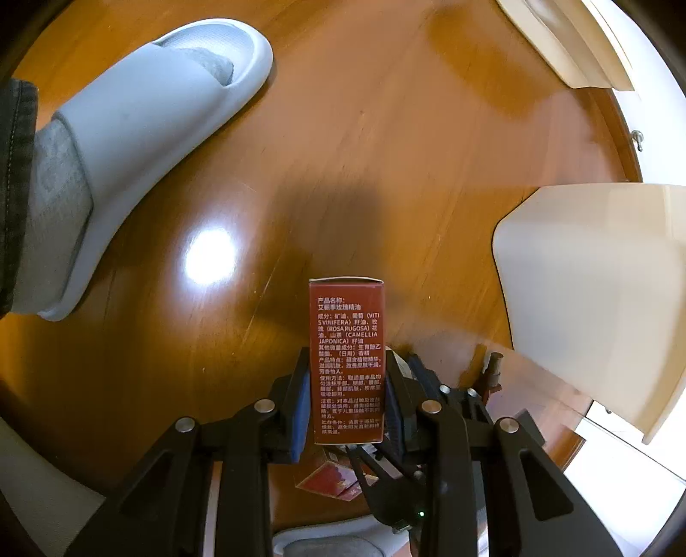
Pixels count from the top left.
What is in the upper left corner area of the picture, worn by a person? A light-coloured slipper over a grey sock
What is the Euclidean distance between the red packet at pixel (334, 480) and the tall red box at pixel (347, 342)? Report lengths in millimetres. ~272 millimetres
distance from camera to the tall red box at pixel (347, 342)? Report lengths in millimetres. ~98 millimetres
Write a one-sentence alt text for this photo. A black gripper holds a small reddish box printed with Chinese text above a shiny wooden floor, with a slippered foot nearby.
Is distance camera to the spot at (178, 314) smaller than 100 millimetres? no
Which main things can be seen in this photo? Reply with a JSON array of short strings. ["reddish box with white text", "black gripper", "slippers", "grey sock", "dark trouser leg", "wooden floor", "cream-coloured furniture"]
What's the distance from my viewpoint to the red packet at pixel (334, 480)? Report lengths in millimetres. ~263 millimetres
